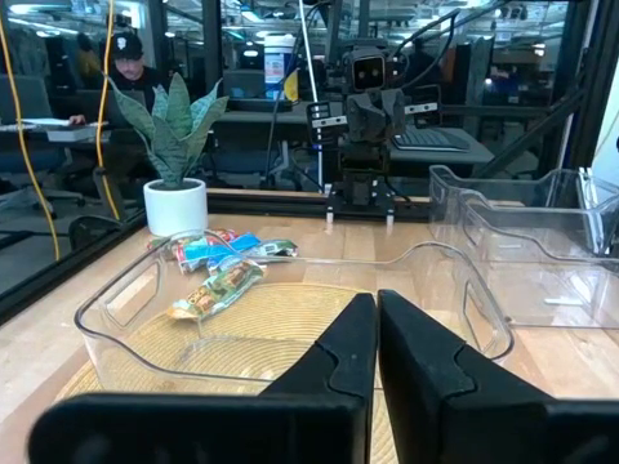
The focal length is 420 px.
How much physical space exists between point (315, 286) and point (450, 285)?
0.174 meters

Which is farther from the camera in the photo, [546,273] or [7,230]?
[7,230]

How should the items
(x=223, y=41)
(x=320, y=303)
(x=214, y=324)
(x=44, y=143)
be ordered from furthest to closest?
(x=44, y=143)
(x=223, y=41)
(x=320, y=303)
(x=214, y=324)

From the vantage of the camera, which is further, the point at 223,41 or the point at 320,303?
the point at 223,41

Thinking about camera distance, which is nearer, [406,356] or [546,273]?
[406,356]

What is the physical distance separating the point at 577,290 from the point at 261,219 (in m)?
0.509

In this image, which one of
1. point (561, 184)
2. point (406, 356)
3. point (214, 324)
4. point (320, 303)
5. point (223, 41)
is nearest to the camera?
point (406, 356)

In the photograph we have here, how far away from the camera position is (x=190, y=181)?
2.339 feet

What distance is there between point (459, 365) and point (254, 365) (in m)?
0.335

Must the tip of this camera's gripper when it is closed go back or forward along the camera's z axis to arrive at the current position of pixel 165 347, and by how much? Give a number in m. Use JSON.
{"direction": "forward", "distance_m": 0.290}

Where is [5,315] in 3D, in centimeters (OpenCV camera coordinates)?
(-31.3, 8.6, 43.9)

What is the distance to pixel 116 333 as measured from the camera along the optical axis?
1.366ft

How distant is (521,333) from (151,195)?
546 mm

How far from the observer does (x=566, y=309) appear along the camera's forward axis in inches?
17.29

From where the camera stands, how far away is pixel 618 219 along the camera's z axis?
57.5 cm

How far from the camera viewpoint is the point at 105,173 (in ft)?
6.723

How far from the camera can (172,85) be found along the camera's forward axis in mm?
642

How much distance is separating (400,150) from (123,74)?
2.119 m

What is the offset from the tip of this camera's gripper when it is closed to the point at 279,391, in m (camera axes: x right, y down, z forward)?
(-0.019, 0.002, -0.051)

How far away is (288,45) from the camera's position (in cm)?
139.2

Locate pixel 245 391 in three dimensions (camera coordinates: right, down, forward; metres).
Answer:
(-0.052, 0.131, 0.343)

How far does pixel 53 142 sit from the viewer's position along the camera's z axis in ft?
6.526

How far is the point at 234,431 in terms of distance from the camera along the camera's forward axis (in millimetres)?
36

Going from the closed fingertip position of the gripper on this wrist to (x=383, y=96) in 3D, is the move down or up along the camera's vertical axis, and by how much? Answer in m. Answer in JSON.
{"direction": "up", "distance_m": 0.203}

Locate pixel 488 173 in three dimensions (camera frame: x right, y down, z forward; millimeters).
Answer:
(313, -103, 718)

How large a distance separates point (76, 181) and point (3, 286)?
155.5cm

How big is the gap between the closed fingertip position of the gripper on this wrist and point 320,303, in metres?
0.378
